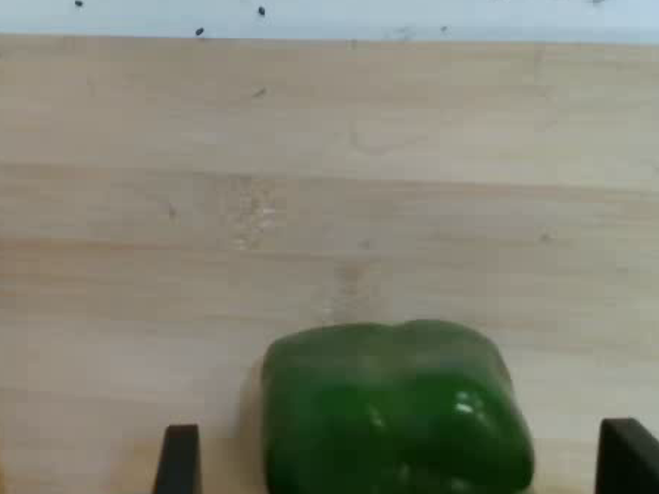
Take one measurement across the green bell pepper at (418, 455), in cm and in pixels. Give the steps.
True size: about 5.2 cm
Edges: (265, 464), (531, 450)
Size in pixels = sqrt((531 - 265)^2 + (464 - 450)^2) = 266 px
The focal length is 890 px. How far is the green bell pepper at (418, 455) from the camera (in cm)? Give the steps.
Distance from the camera = focal length * true size / size in pixels = 890 * 5.2 / 266 = 17.4 cm
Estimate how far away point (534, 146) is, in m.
0.272
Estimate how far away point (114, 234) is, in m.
0.287
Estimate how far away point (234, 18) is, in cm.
31.5
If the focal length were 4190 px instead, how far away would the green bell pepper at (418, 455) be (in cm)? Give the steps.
Distance from the camera = focal length * true size / size in pixels = 4190 * 5.2 / 266 = 81.9 cm
